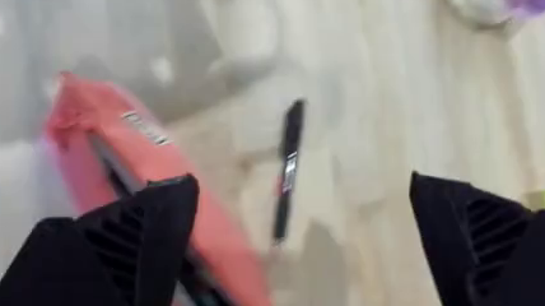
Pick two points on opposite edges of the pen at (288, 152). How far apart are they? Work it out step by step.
Actual size ≈ 12.7 cm
Opposite edges: (276, 243), (296, 101)
Apparent size = √((296 - 276)² + (243 - 101)²) = 143 px
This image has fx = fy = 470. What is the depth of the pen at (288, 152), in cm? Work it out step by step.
Depth = focal length × actual size / apparent size = 470 × 12.7 / 143 = 41.7 cm
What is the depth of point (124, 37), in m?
0.396
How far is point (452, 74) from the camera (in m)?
0.485
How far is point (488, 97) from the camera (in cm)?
49.4
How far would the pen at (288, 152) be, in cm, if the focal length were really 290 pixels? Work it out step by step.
Depth = focal length × actual size / apparent size = 290 × 12.7 / 143 = 25.8 cm
